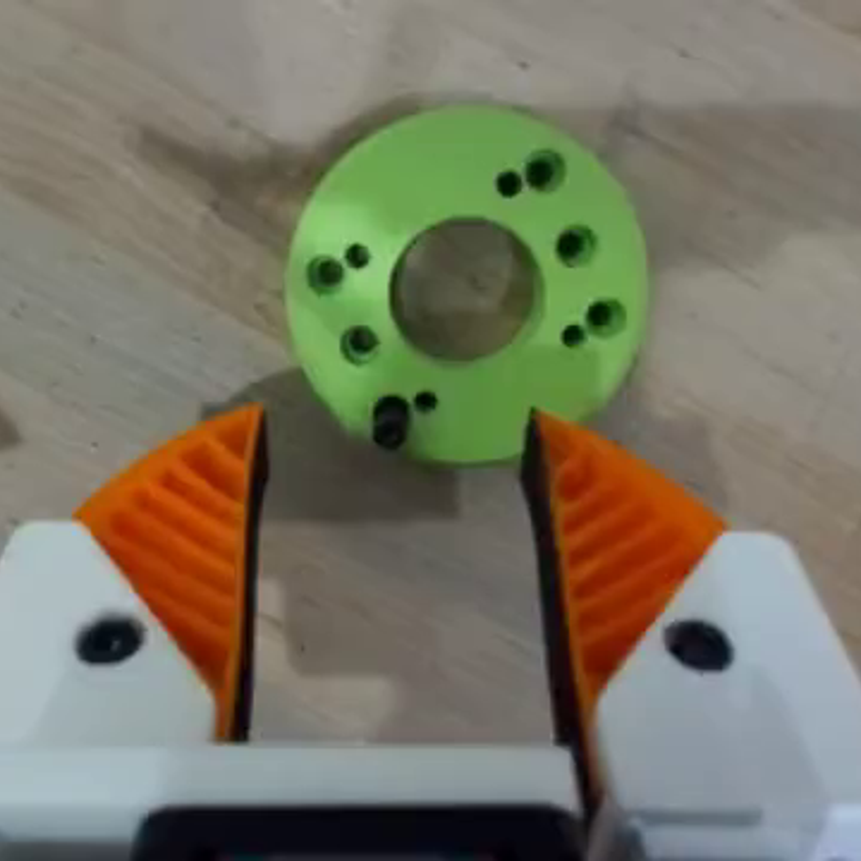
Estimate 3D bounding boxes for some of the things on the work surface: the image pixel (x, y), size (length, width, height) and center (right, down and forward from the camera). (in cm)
green round metal disc: [584, 328], [8.8, 8.4, 2.1], [0.8, -3.7, 22.6] cm

